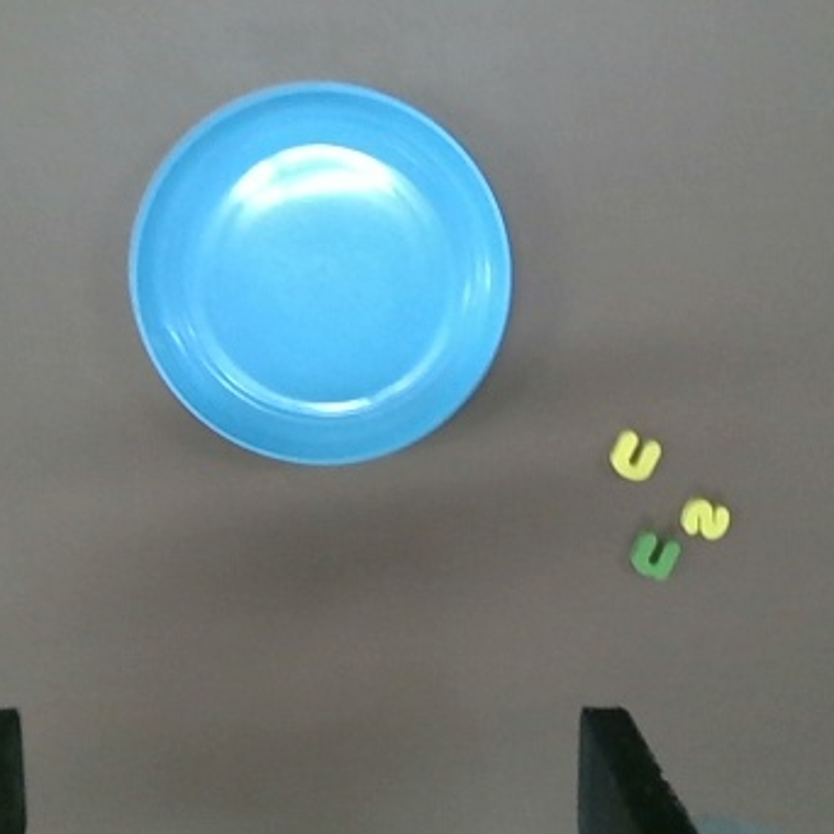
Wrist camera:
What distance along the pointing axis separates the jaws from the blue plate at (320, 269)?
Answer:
About 355 mm.
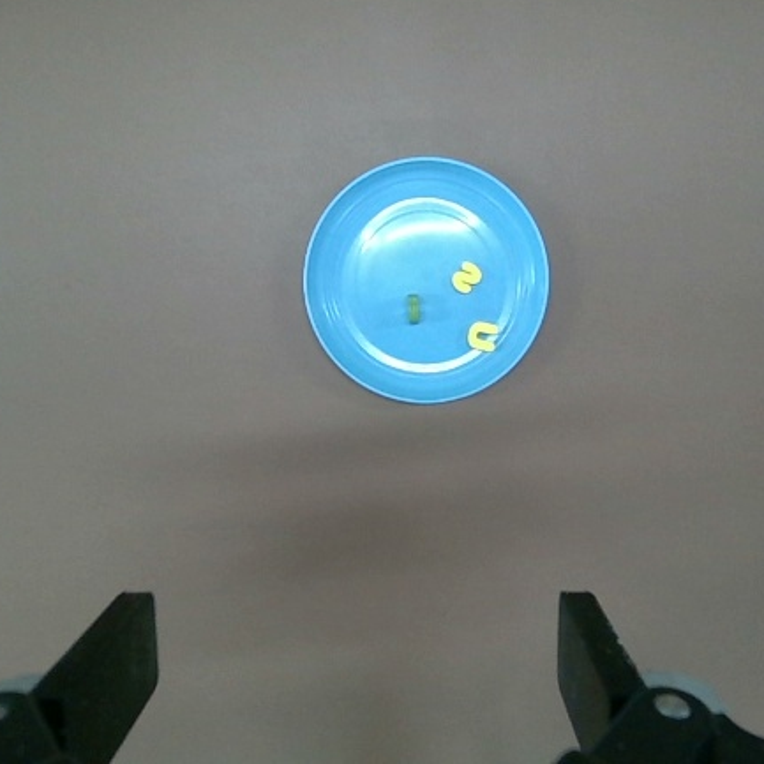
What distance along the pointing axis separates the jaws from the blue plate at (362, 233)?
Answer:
About 412 mm.
